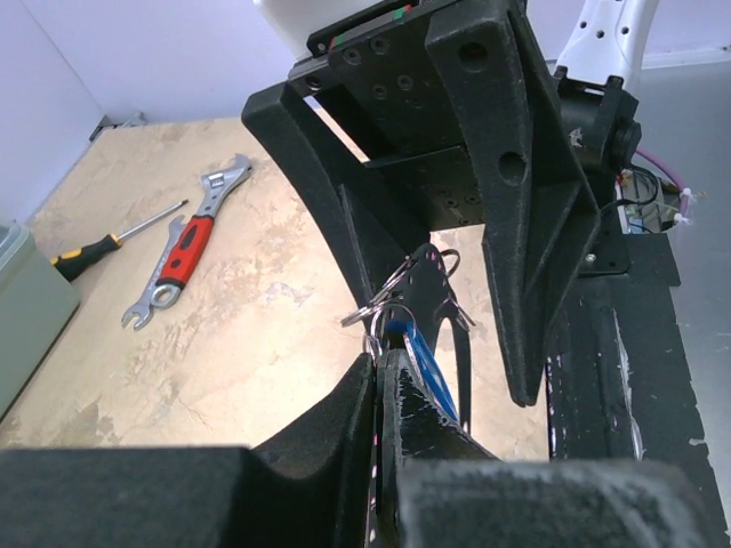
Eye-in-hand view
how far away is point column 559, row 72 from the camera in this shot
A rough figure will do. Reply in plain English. Point column 559, row 72 is at a depth of 40 centimetres.
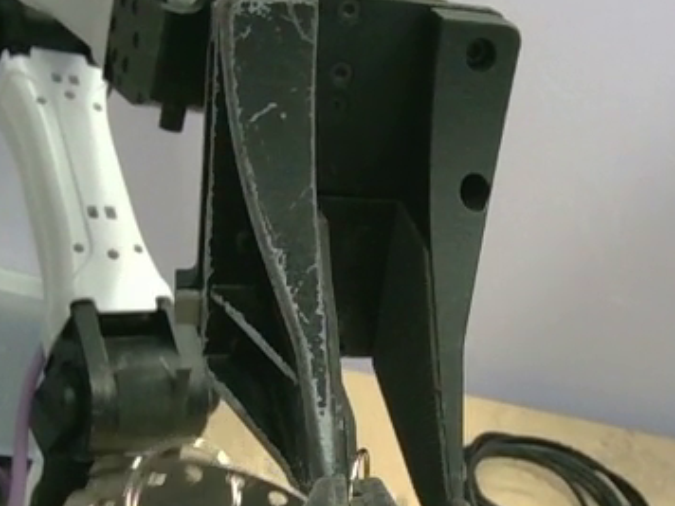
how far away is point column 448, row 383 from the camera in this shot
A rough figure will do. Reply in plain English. Point column 448, row 383 is at a depth of 18 centimetres.
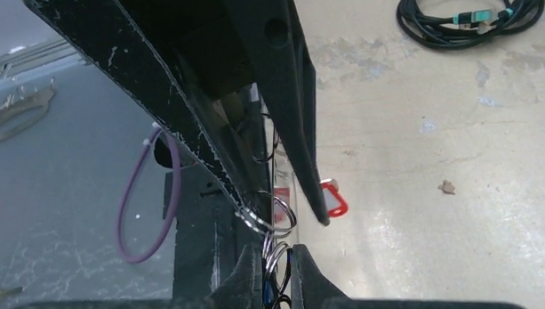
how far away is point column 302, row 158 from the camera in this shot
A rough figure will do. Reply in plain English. Point column 302, row 158 is at a depth of 14 centimetres.
